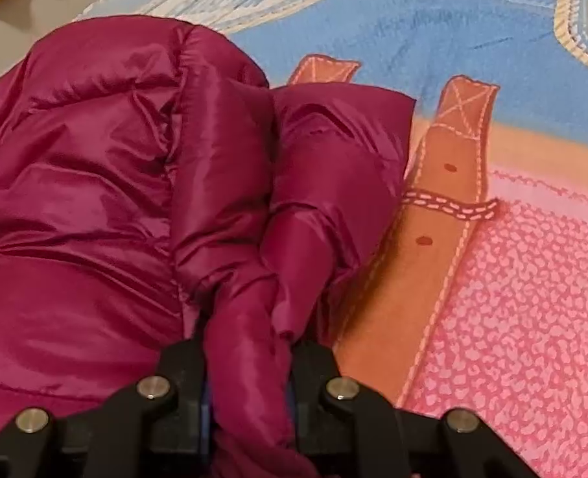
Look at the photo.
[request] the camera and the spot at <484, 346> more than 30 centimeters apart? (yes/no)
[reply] No.
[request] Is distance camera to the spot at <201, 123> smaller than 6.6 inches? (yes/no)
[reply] Yes.
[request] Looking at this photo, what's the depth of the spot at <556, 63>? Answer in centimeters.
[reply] Roughly 26 centimeters from the viewpoint.
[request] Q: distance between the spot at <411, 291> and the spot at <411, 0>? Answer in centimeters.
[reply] Close to 33 centimeters.
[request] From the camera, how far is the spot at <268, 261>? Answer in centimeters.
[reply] The spot at <268, 261> sits about 11 centimeters away.
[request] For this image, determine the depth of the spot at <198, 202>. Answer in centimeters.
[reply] Somewhere near 11 centimeters.
